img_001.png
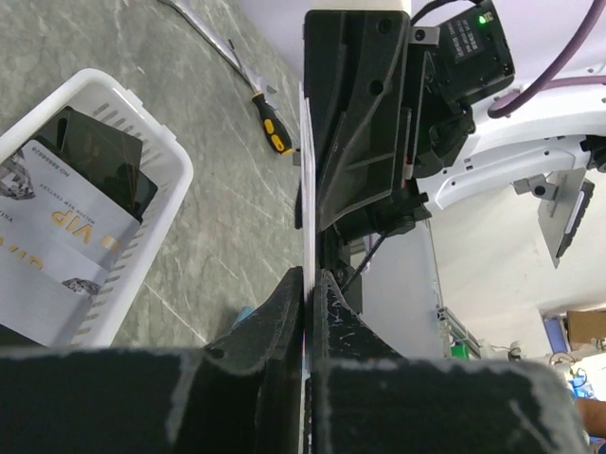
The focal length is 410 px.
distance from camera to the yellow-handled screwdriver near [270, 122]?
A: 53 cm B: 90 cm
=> A: 53 cm
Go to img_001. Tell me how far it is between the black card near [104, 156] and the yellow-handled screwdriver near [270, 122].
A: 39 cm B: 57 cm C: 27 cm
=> C: 27 cm
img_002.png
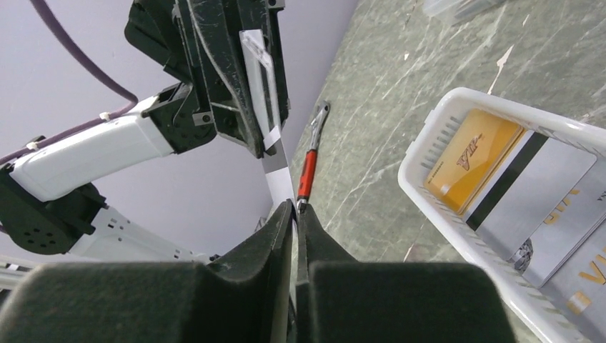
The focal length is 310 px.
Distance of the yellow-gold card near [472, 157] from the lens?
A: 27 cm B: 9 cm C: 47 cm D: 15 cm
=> A: 27 cm
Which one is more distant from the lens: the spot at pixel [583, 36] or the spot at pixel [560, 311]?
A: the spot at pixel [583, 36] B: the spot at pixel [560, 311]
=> A: the spot at pixel [583, 36]
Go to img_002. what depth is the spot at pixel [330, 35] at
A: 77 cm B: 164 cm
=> A: 77 cm
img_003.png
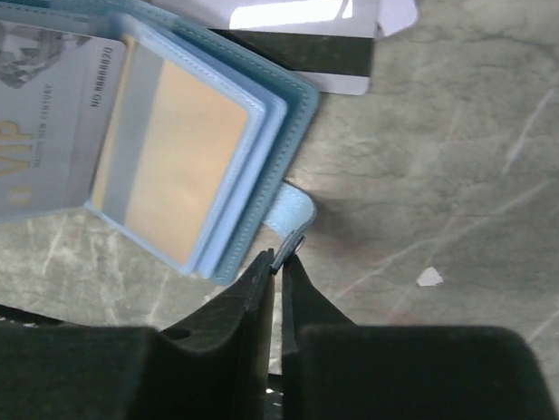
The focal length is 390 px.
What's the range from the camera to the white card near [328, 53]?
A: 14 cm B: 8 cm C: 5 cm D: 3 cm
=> A: 14 cm
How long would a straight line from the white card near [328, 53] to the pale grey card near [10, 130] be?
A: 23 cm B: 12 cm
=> B: 12 cm
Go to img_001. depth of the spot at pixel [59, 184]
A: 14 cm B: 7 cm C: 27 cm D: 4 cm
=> C: 27 cm
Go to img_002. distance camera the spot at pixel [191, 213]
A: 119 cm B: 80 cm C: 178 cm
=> B: 80 cm
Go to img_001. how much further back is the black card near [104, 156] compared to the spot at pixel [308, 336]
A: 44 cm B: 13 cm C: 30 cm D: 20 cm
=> D: 20 cm
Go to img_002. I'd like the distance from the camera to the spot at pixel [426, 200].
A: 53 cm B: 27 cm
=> B: 27 cm
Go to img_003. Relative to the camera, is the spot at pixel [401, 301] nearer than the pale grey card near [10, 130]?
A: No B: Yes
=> A: No
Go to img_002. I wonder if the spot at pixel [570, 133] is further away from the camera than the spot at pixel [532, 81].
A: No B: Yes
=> A: No
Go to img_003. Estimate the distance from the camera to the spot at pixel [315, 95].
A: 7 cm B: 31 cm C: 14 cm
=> C: 14 cm
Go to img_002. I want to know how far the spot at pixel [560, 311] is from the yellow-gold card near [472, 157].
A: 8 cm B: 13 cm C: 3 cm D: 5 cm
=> B: 13 cm
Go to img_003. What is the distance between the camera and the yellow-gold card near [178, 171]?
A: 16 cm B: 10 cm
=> A: 16 cm
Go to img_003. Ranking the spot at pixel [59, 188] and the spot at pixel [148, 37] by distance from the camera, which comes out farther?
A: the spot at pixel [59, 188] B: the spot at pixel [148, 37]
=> A: the spot at pixel [59, 188]
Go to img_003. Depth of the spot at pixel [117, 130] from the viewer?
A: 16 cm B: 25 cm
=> A: 16 cm
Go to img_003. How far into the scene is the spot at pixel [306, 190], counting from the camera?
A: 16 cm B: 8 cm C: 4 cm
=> A: 16 cm
